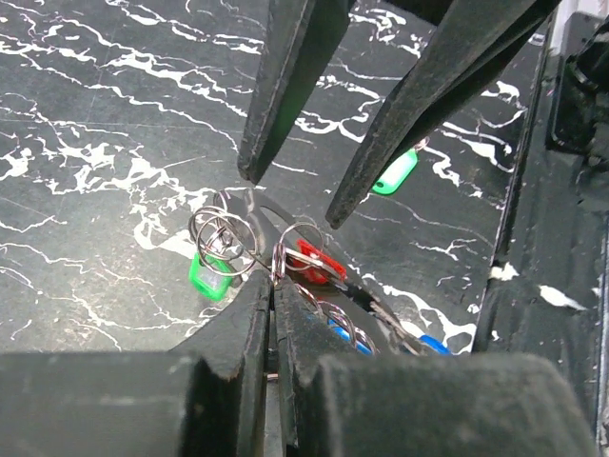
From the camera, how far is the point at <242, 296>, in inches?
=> 4.5
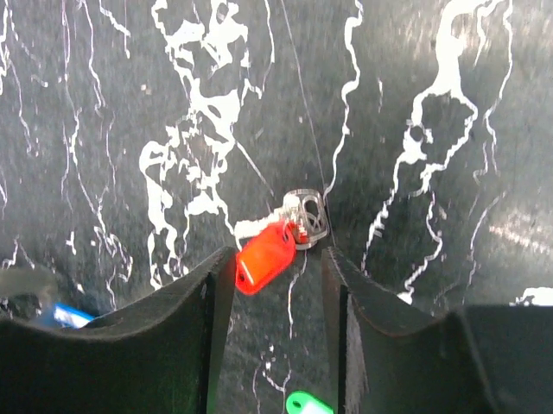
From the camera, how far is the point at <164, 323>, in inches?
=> 2.9
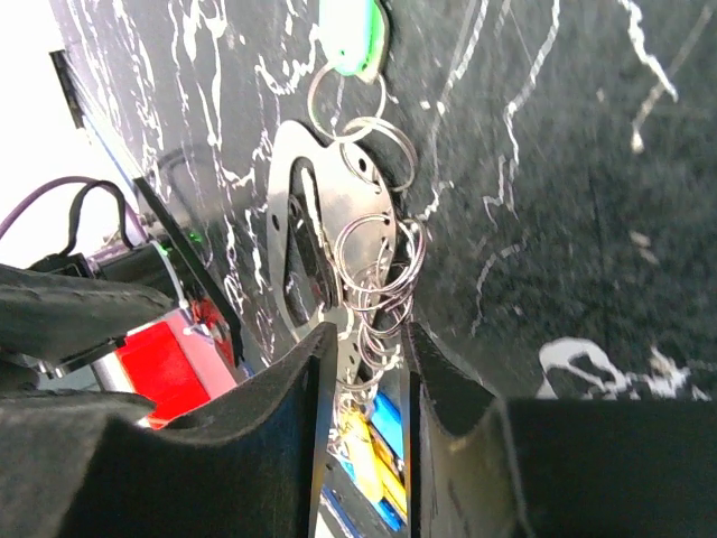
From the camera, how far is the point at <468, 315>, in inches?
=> 5.3
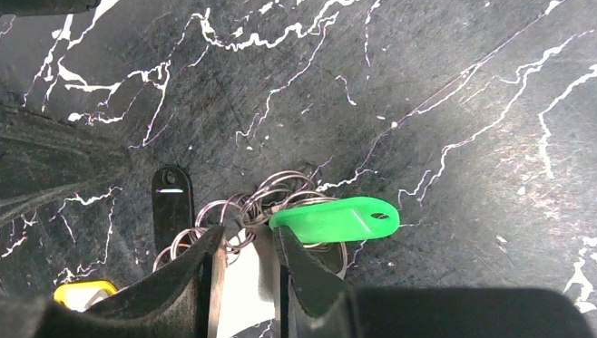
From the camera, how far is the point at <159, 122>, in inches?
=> 7.1
